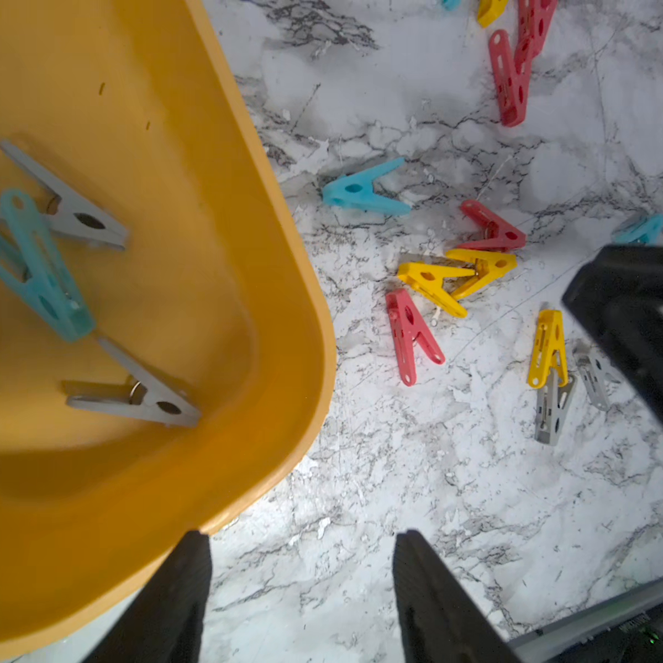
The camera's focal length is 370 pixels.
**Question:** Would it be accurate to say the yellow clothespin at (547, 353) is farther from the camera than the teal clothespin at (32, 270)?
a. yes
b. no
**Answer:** a

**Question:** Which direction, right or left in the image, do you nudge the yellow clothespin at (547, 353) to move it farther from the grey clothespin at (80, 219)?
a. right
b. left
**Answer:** a

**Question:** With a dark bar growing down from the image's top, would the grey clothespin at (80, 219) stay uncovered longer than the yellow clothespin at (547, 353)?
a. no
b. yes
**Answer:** a

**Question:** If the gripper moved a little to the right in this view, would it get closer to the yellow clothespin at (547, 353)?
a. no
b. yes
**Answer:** b

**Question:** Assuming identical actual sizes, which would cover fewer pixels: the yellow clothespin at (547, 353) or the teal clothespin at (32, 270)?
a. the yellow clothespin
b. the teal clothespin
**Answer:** a

